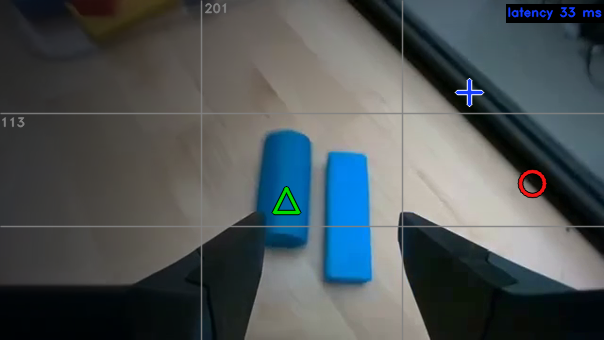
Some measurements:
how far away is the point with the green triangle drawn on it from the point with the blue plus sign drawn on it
16.1 cm
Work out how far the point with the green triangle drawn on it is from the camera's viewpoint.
15.9 cm
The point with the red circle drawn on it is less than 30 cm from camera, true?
yes
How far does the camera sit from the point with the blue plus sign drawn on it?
22.2 cm
